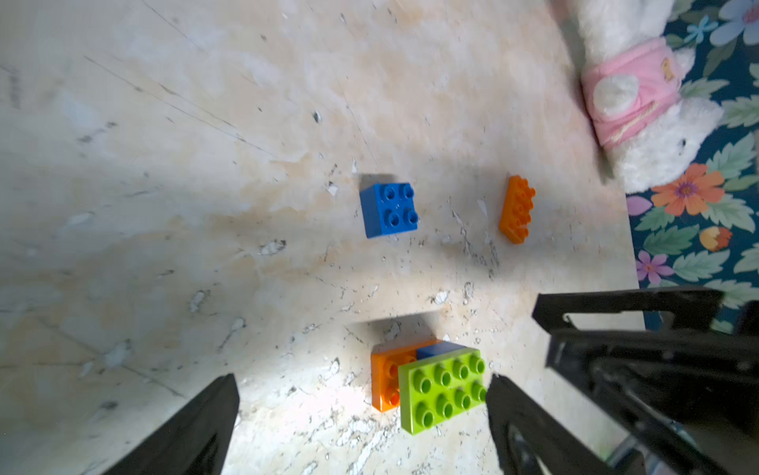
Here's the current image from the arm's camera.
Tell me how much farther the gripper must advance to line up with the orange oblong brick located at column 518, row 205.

7.8 in

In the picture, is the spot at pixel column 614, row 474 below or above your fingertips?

below

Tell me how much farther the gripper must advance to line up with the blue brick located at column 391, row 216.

3.9 in

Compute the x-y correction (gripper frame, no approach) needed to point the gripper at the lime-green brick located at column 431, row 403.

1.5 in to the right; 2.3 in down

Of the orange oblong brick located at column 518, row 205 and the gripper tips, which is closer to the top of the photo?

the orange oblong brick located at column 518, row 205

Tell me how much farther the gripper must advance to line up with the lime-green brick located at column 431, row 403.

1.3 in

